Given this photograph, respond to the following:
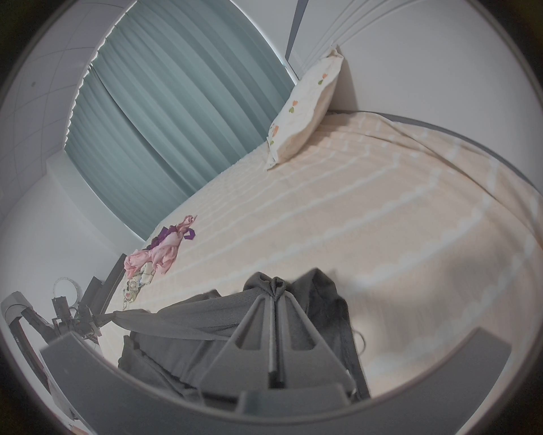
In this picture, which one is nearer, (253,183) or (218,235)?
(218,235)

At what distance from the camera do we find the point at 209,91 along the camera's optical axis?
1016mm

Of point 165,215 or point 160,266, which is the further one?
point 165,215

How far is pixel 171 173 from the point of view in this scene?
1487 millimetres

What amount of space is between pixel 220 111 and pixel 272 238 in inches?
56.43

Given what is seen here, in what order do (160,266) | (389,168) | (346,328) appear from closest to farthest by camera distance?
(346,328), (389,168), (160,266)

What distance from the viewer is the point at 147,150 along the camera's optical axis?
1252 millimetres

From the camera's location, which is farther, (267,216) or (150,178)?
(150,178)

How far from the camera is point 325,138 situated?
0.42 metres

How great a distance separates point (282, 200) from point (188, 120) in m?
1.50

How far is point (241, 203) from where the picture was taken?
0.43 meters

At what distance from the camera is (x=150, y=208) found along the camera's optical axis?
1710 mm

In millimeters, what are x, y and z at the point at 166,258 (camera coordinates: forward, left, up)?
(427, 358, -139)

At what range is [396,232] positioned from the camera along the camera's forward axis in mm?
135

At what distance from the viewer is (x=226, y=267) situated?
26.0cm

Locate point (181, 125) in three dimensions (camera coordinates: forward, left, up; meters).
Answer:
(1.184, 0.899, 0.919)

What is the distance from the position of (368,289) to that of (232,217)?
343mm

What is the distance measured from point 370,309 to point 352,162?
271 millimetres

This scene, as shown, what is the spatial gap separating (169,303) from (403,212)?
48.3 cm

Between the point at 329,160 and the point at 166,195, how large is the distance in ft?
6.35

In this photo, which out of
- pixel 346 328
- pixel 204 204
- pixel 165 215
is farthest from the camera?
pixel 165 215

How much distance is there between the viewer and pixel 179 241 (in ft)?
1.70

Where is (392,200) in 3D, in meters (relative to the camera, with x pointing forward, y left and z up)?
(0.163, -0.165, 0.023)
